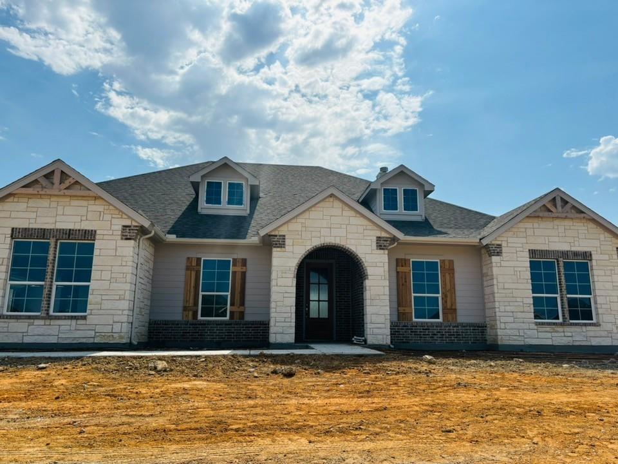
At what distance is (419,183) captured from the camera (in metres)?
16.3

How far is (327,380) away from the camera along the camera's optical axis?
8.17 meters

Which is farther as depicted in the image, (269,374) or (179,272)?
(179,272)

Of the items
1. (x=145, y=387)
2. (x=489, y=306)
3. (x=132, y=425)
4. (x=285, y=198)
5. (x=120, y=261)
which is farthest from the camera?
(x=285, y=198)

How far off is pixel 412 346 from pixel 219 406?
8732 millimetres

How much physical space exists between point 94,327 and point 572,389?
10654 mm

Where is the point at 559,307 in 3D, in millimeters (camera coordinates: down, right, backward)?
(2305, 7706, -14148)

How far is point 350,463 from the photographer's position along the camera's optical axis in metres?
4.29

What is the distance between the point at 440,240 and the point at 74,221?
1049cm

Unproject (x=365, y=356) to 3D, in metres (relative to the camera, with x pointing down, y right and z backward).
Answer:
(2.92, 1.32, -10.79)

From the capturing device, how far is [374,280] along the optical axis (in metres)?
13.2

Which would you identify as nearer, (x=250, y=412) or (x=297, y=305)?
(x=250, y=412)

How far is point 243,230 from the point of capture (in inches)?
567

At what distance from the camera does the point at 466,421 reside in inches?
226

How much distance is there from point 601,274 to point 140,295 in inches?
546

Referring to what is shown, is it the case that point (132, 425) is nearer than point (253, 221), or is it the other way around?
point (132, 425)

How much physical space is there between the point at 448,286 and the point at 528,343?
9.18 feet

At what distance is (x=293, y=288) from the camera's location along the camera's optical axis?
1283 cm

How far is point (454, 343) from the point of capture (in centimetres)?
1410

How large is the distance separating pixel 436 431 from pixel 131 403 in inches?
161

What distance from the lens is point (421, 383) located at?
7.98 meters

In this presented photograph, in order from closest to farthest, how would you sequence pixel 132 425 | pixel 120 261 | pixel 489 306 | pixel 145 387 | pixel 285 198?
pixel 132 425 < pixel 145 387 < pixel 120 261 < pixel 489 306 < pixel 285 198

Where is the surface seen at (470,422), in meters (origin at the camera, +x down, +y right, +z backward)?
(2.35, 2.00, -5.70)
